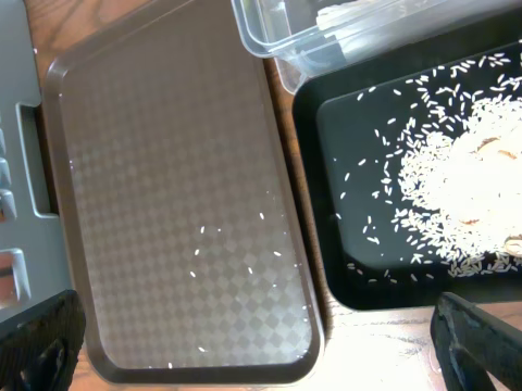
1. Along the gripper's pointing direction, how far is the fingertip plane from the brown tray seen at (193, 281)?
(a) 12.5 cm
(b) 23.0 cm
(b) 23.0 cm
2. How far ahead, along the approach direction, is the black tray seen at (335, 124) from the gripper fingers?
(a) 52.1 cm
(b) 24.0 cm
(b) 24.0 cm
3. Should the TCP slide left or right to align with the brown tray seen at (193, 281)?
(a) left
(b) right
(a) left
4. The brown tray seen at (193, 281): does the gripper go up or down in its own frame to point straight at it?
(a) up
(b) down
(b) down
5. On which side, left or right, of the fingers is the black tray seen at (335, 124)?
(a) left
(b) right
(b) right
